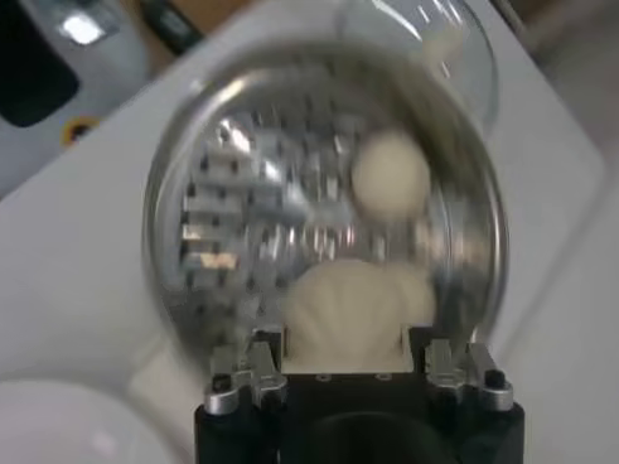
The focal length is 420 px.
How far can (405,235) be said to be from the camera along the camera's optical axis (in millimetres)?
393

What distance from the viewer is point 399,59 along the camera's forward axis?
0.341m

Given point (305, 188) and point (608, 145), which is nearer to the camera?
point (305, 188)

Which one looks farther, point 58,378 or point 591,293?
point 591,293

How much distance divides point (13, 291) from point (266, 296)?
0.265m

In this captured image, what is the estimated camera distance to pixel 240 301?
347 mm

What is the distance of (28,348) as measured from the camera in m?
0.418

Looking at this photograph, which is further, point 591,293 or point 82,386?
point 591,293

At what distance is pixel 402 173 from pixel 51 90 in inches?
33.85

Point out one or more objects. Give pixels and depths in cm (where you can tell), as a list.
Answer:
- steamer (221, 189): 35.0 cm
- held baozi (353, 313)

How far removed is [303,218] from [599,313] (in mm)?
482

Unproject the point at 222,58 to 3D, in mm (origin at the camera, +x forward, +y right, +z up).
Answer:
(526, -108, 216)

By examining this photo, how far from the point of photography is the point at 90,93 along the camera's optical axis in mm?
950

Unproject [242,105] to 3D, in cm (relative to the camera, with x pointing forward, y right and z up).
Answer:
(36.0, -5.7, 10.8)

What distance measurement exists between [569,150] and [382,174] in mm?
514

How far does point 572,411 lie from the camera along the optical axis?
49.3 cm

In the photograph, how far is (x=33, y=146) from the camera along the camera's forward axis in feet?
2.951

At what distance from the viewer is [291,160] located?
0.375 meters
